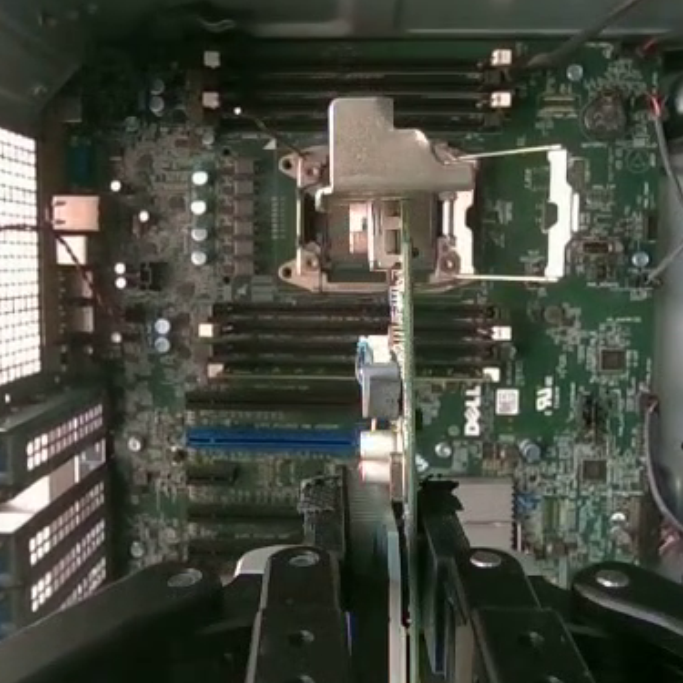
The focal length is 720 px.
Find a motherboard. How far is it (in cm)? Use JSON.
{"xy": [234, 153], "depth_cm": 37.3}
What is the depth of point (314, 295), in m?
0.374
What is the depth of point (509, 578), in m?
0.104
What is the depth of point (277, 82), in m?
0.368
